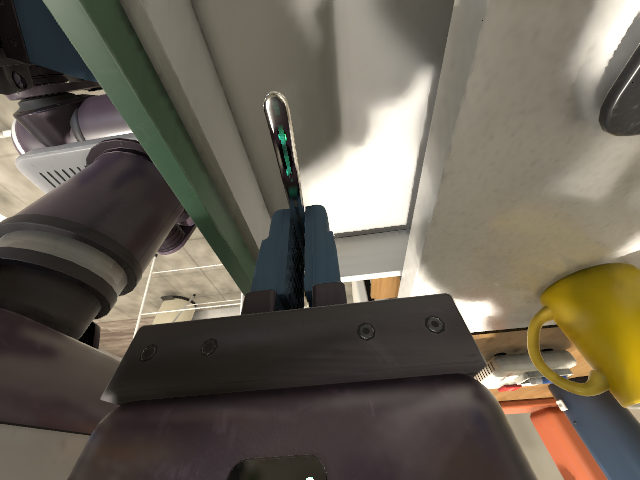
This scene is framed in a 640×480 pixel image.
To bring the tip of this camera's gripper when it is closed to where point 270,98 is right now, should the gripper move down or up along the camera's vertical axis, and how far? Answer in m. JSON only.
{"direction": "up", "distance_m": 0.047}

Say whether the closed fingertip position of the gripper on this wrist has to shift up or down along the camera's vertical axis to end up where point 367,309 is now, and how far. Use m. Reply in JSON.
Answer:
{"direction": "down", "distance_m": 0.024}

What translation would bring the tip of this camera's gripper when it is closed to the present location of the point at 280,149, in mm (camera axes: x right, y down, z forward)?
(-8, -34, -36)

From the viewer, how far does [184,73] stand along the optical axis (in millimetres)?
159

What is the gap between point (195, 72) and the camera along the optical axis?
174mm

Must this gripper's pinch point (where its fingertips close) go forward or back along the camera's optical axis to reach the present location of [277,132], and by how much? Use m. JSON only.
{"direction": "back", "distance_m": 0.041}

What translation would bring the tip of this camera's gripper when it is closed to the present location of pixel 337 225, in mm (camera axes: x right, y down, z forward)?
(36, -18, 218)

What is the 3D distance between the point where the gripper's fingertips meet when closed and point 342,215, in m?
0.212

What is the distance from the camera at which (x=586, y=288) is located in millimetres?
199

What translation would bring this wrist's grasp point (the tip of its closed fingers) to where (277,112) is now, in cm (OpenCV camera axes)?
(-0.7, -4.4, -4.6)

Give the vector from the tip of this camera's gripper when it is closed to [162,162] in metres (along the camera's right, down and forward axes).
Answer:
(-0.102, -0.050, 0.028)

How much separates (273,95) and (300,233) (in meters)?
0.061

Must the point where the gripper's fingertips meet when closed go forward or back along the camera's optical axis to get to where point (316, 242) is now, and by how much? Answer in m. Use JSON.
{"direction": "back", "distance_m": 0.035}

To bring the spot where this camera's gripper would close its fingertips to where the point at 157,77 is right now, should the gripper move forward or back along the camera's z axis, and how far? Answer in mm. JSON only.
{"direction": "forward", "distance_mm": 18}

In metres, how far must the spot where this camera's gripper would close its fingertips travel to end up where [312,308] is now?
0.069

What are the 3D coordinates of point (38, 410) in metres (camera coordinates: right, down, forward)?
(-0.198, 0.120, 0.160)

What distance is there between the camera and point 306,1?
0.599 ft

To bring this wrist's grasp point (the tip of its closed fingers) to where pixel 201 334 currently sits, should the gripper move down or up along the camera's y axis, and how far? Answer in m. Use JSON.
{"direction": "down", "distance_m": 0.031}
